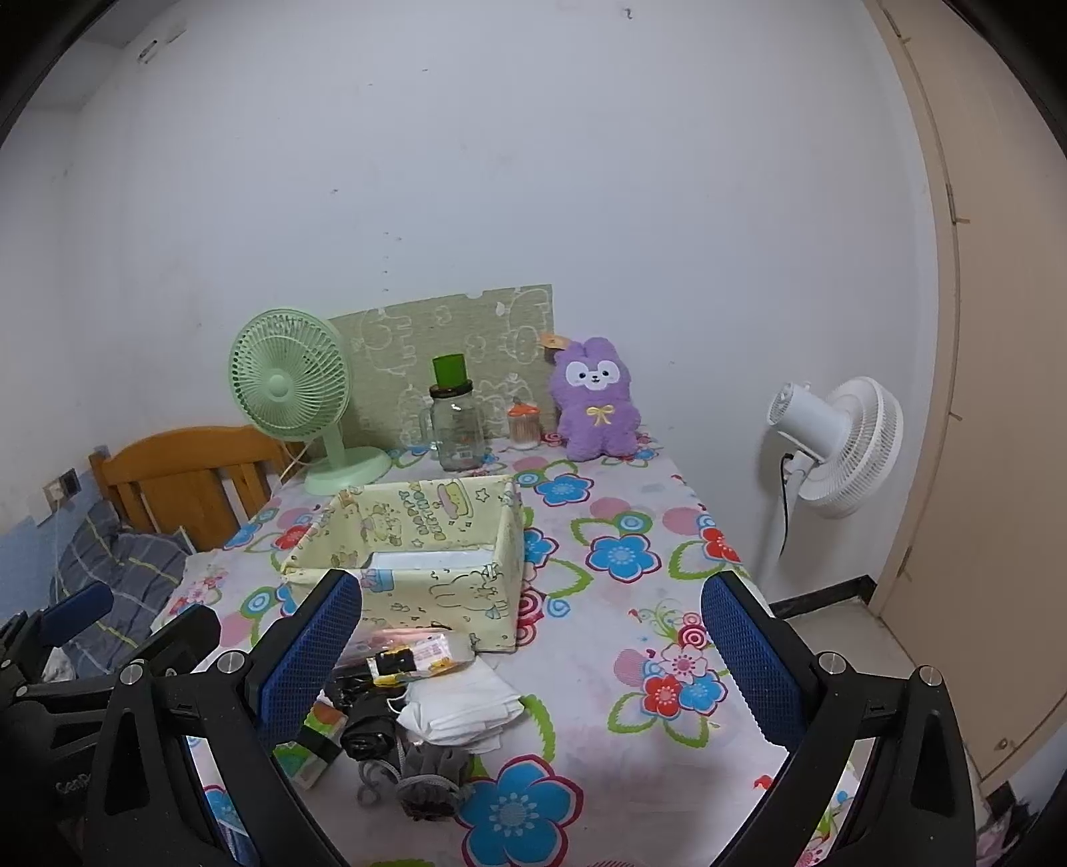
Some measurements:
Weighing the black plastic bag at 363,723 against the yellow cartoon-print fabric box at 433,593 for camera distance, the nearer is the black plastic bag.
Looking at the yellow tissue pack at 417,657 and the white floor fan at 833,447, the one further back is the white floor fan.
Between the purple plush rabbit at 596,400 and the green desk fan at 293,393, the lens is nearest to the green desk fan.
